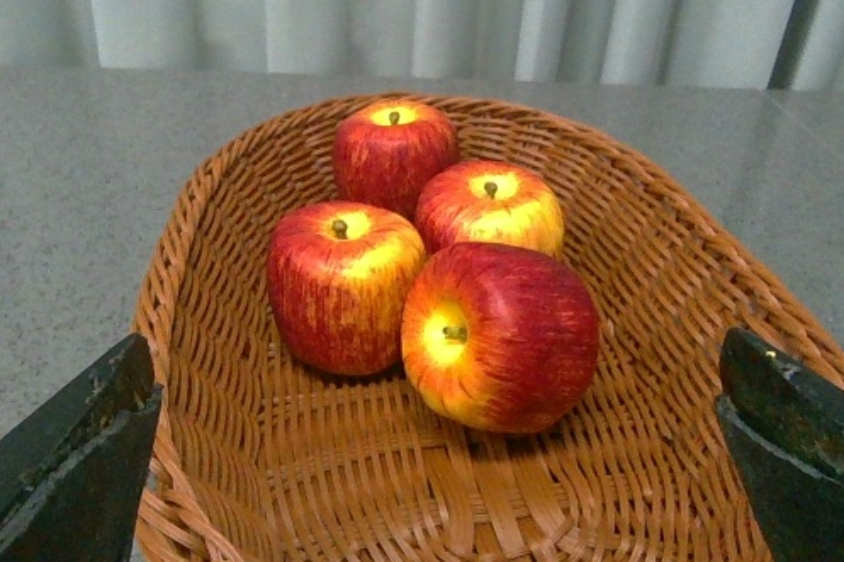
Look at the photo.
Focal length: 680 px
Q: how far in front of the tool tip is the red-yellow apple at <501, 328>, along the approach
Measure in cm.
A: 9.3 cm
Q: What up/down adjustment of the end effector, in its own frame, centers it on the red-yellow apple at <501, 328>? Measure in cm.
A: down: 7.8 cm
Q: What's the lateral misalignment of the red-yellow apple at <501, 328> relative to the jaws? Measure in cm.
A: right: 3.7 cm
